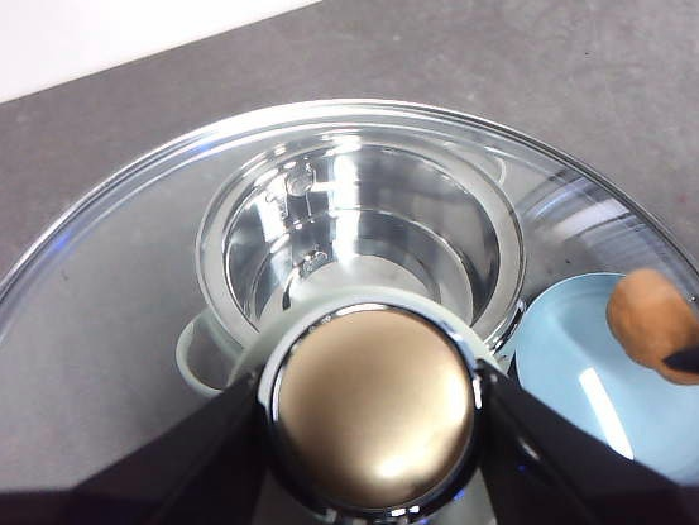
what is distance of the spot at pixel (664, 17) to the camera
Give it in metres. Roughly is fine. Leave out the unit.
0.80

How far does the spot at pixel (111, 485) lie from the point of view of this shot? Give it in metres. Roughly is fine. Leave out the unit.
0.08

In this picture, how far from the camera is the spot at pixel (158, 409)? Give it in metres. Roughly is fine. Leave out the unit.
0.49

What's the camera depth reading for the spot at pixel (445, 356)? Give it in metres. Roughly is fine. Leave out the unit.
0.11

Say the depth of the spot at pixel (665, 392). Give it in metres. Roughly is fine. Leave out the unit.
0.48

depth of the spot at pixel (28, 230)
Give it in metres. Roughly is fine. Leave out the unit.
0.61

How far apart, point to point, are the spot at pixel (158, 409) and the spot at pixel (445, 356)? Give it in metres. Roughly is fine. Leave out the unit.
0.44

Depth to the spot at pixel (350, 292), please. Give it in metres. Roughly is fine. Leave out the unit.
0.12

